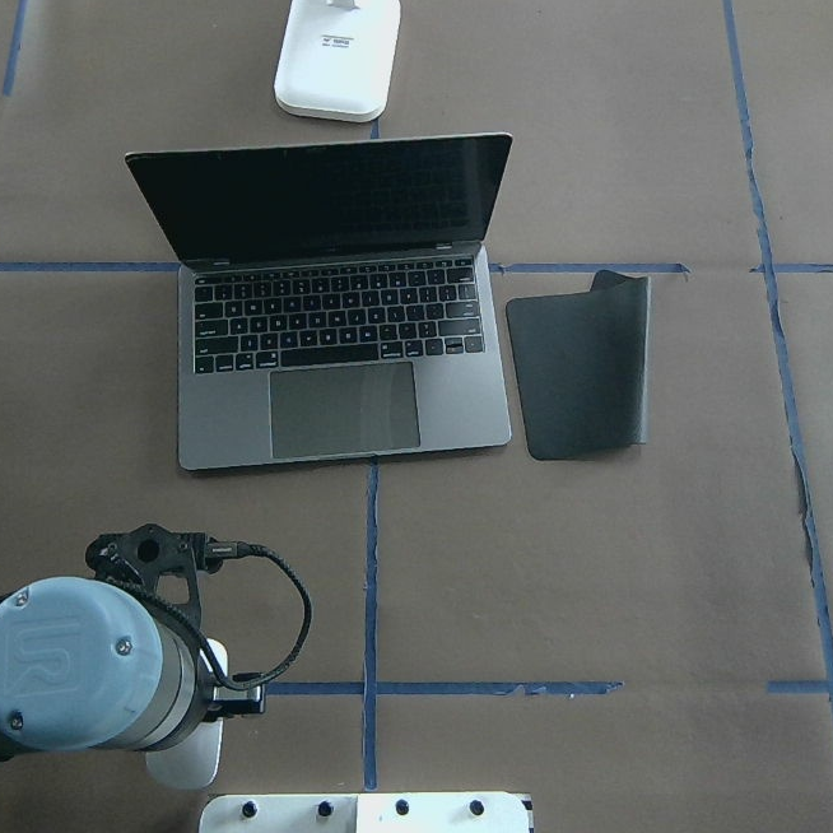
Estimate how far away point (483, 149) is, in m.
0.893
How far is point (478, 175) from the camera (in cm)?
89.8
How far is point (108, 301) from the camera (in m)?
0.884
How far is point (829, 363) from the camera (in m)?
0.861
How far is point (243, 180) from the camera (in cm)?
90.0
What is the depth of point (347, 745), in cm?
73.9
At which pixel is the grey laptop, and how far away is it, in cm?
(368, 270), 88.8 cm
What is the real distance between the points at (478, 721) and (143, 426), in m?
0.399
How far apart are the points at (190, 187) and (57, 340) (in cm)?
20.0
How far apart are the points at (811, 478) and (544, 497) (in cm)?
24.9
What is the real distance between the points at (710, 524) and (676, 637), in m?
0.108
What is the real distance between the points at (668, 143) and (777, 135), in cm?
12.2
